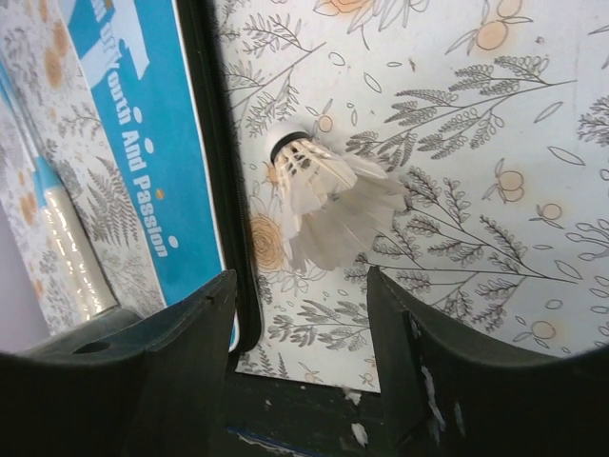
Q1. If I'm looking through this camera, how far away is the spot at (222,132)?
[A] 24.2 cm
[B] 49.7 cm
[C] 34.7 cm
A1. A

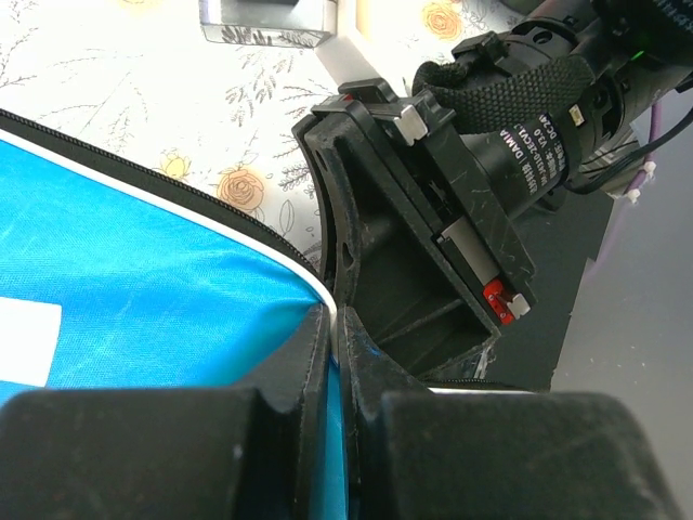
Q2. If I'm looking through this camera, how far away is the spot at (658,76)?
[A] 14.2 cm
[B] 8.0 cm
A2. A

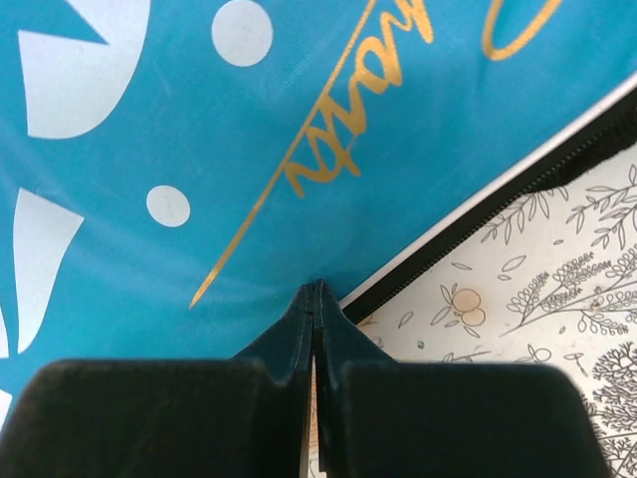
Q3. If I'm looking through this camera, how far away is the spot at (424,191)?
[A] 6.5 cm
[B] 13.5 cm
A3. B

